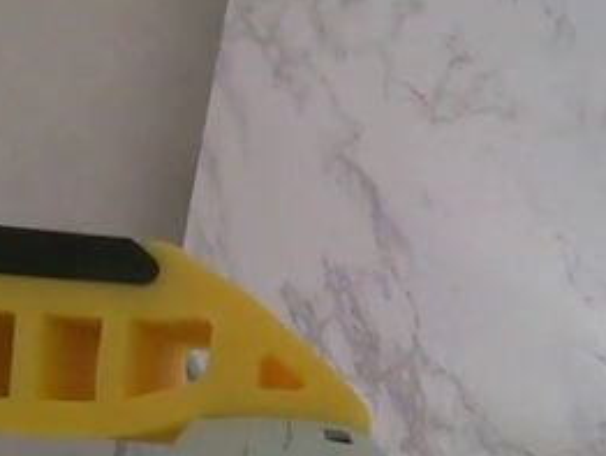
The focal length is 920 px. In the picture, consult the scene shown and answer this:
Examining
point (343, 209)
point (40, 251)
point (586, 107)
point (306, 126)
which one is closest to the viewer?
point (40, 251)

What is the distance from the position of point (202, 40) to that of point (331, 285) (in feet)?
0.942

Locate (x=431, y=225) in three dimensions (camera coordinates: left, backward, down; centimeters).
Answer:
(-5.6, -41.7, -0.1)

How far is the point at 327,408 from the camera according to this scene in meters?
0.115

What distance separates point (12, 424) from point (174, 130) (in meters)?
0.629

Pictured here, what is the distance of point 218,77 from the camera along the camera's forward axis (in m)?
0.640

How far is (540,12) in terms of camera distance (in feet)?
1.185

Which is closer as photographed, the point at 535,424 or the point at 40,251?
the point at 40,251

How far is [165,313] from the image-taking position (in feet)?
0.369

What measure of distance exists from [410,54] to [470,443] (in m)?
0.179

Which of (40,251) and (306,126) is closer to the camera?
(40,251)

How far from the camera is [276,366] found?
0.116 m

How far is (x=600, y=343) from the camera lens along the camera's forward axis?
32.8 cm

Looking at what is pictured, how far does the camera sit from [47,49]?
2.127 feet

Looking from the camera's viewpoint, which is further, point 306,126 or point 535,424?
point 306,126

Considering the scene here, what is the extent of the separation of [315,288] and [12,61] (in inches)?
11.51

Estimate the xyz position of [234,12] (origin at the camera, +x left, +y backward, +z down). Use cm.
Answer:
(4.7, -61.8, -14.4)

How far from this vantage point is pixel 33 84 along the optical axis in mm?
653

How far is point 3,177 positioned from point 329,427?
2.032 ft

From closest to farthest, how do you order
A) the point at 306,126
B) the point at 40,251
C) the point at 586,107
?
the point at 40,251, the point at 586,107, the point at 306,126

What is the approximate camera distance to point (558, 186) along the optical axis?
13.73 inches

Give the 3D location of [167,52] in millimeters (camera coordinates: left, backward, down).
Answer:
(103, -692, -133)

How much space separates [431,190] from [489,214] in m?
0.041
